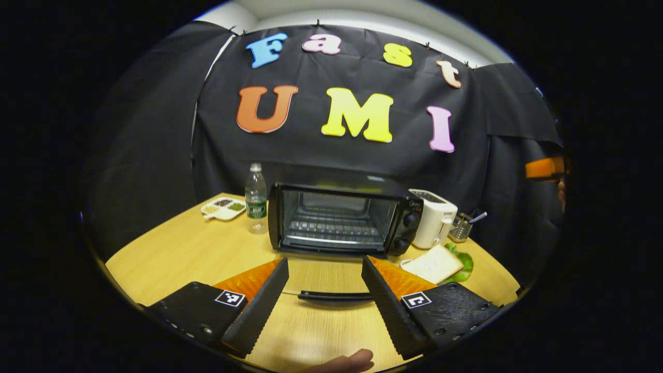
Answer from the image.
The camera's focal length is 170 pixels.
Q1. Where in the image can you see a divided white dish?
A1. 224,208

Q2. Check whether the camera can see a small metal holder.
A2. yes

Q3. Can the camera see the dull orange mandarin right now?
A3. no

